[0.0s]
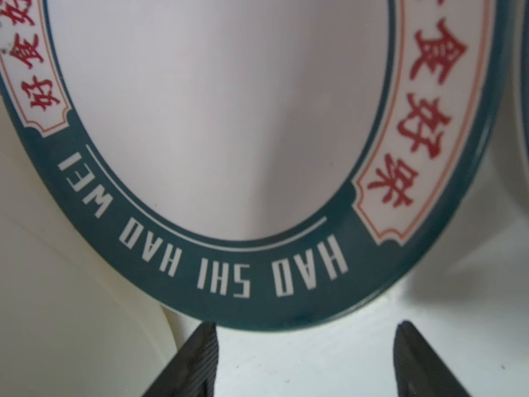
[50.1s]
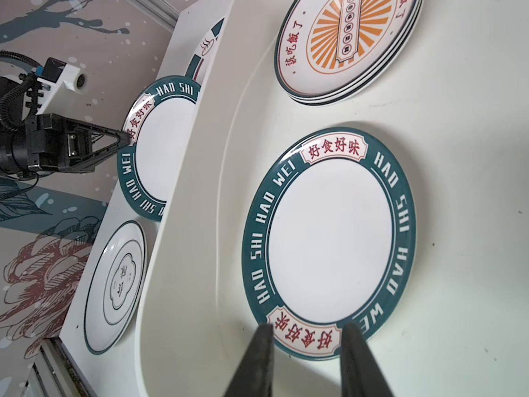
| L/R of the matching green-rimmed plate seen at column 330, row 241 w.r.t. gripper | right |
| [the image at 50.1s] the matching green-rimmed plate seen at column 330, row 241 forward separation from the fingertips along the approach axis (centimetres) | 14.7 |
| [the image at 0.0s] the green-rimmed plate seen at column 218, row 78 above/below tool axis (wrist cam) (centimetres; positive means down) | -6.3 |
